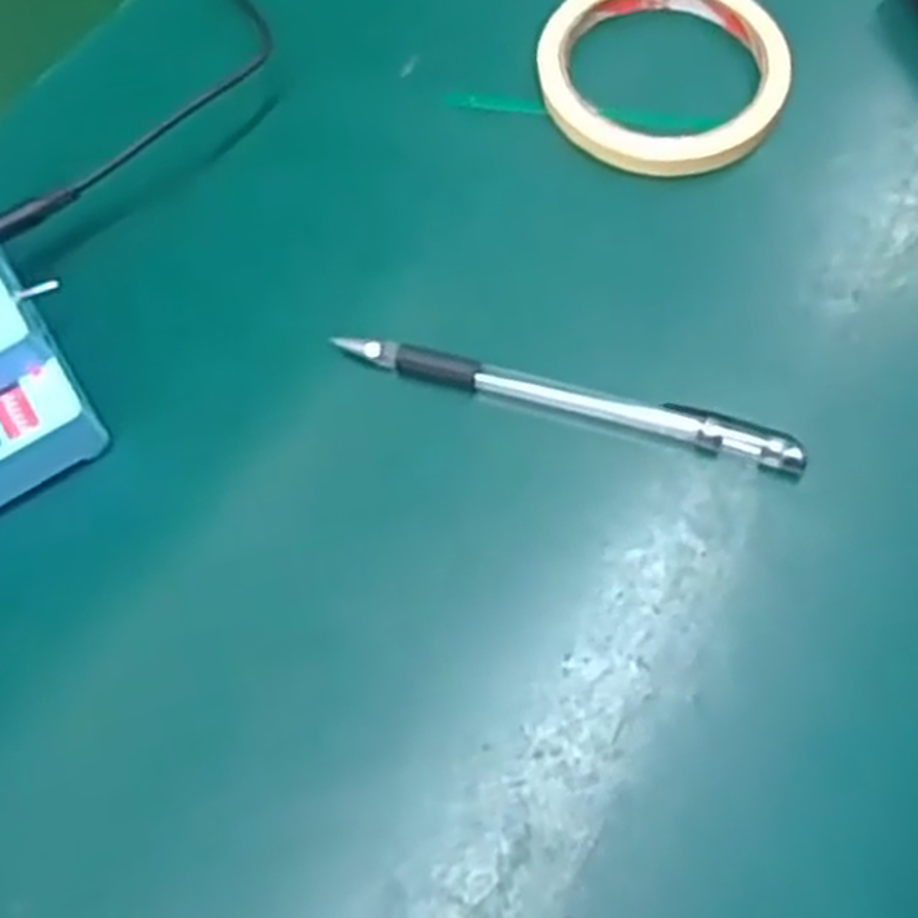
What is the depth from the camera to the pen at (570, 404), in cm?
37.6
